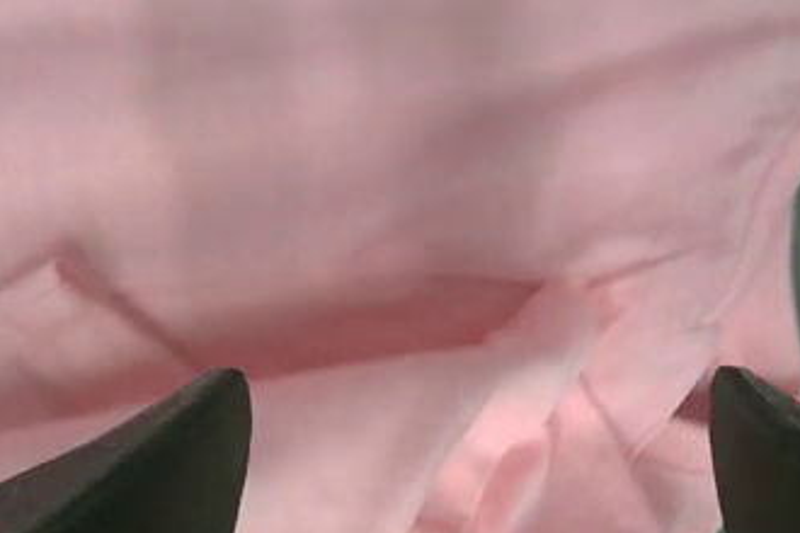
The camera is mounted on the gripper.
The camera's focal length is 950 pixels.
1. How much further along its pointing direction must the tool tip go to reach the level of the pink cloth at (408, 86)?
6.7 cm.
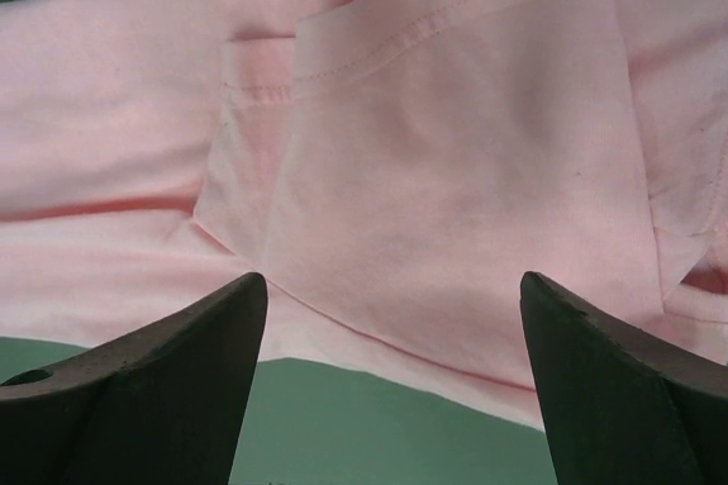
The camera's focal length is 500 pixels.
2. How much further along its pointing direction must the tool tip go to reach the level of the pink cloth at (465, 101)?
7.0 cm.
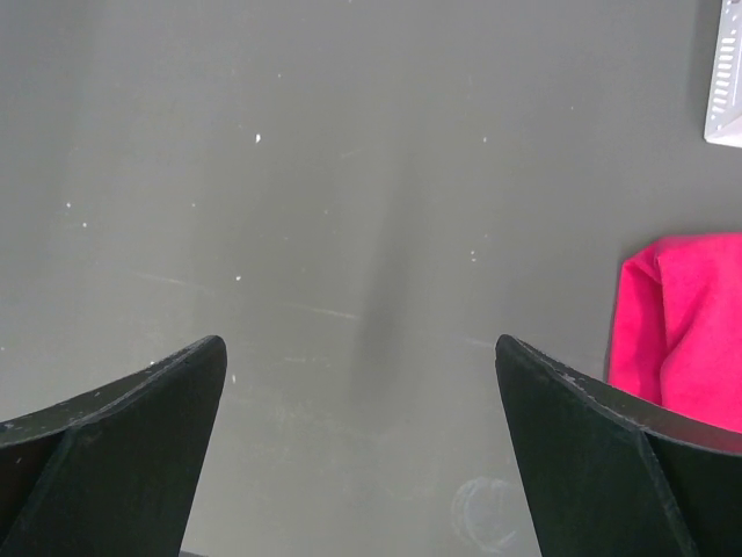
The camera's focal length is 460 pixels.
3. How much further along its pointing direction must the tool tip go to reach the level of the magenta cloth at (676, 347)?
6.1 cm.
